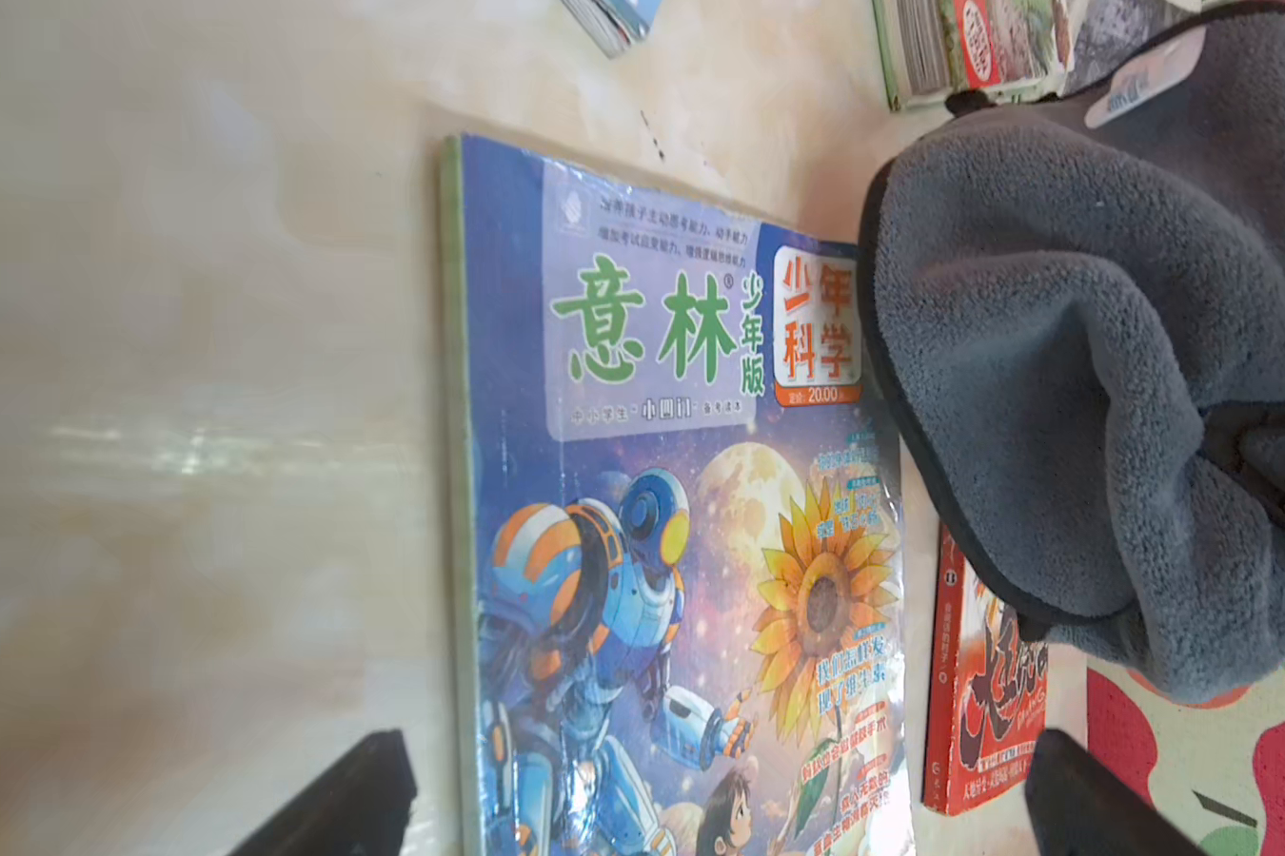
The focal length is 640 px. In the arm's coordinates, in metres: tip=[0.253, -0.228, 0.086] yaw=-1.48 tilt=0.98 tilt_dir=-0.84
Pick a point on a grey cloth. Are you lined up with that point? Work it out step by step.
Grey cloth: pixel (1114, 278)
Spot straight below the gripper: (479, 656)
Gap right in the image ≈ 0.132 m
Gap up in the image ≈ 0.085 m
Image right, in the arm's axes = (cos(yaw), sin(yaw)) = (cos(-1.48), sin(-1.48)) = (0.091, -0.996)
Image up, in the arm's axes = (-sin(yaw), cos(yaw)) = (0.996, 0.091)
Move = gap right × image right + gap up × image up = 0.132 × (0.091, -0.996) + 0.085 × (0.996, 0.091) = (0.097, -0.124) m
New position = tip + move = (0.253, -0.228) + (0.097, -0.124) = (0.350, -0.352) m
Distance to move = √(0.097² + (-0.124)²) = 0.157 m
Lined up (within 0.02 m)? 0.157 ≥ 0.02, so no
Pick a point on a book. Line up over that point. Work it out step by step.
Book: pixel (676, 476)
Spot straight below the gripper: (479, 656)
Gap right in the image ≈ 0.058 m
Gap up in the image ≈ 0.034 m
Image right, in the arm's axes = (cos(yaw), sin(yaw)) = (cos(-1.48), sin(-1.48)) = (0.091, -0.996)
Image up, in the arm's axes = (-sin(yaw), cos(yaw)) = (0.996, 0.091)
Move = gap right × image right + gap up × image up = 0.058 × (0.091, -0.996) + 0.034 × (0.996, 0.091) = (0.039, -0.055) m
New position = tip + move = (0.253, -0.228) + (0.039, -0.055) = (0.292, -0.283) m
Distance to move = √(0.039² + (-0.055)²) = 0.067 m
Lined up to begin with (within 0.02 m)? 0.067 ≥ 0.02, so no
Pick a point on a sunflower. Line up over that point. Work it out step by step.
Sunflower: pixel (828, 594)
Spot straight below the gripper: (479, 656)
Gap right in the image ≈ 0.136 m
Gap up in the image ≈ -0.012 m (as if seen from straight overhead; perspective puts the point's pixel above the landing spot)
Image right, in the arm's axes = (cos(yaw), sin(yaw)) = (cos(-1.48), sin(-1.48)) = (0.091, -0.996)
Image up, in the arm's axes = (-sin(yaw), cos(yaw)) = (0.996, 0.091)
Move = gap right × image right + gap up × image up = 0.136 × (0.091, -0.996) + (-0.012) × (0.996, 0.091) = (0.000, -0.137) m
New position = tip + move = (0.253, -0.228) + (0.000, -0.137) = (0.253, -0.365) m
Distance to move = √(0.000² + (-0.137)²) = 0.137 m
Lined up to begin with (within 0.02 m)? 0.137 ≥ 0.02, so no
